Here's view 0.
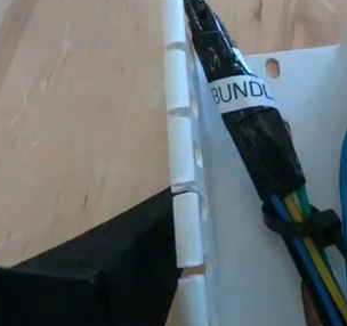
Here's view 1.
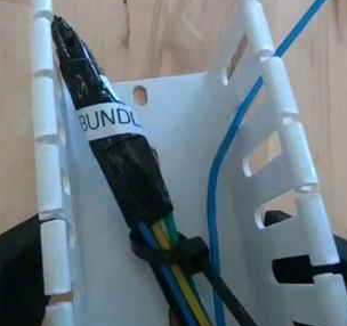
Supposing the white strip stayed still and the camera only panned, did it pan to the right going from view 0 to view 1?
Yes
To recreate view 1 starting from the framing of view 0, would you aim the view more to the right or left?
Right
